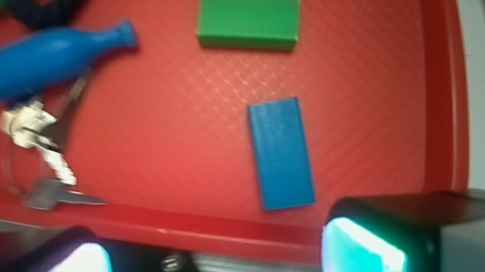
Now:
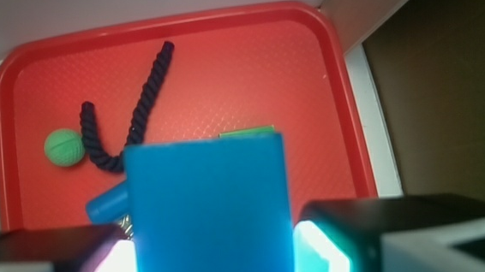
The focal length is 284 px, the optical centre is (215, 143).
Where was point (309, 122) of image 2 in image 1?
[367, 18]
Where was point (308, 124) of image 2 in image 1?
[365, 20]
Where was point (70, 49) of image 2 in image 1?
out of view
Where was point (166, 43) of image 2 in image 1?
out of view
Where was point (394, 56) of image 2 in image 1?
out of view
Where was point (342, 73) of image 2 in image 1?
out of view
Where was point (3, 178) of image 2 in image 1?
out of view
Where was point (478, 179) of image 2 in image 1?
out of view
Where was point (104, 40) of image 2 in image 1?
out of view
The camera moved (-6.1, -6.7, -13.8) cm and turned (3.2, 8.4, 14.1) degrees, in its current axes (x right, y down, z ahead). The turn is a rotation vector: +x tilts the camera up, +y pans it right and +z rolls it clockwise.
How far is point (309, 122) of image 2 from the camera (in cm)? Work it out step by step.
Same point in image 1: (367, 18)
Lens distortion: too large to triangulate
Depth ≈ 33.7 cm
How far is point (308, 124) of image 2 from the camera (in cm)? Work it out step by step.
Same point in image 1: (365, 20)
Lens distortion: too large to triangulate
Depth ≈ 33.7 cm
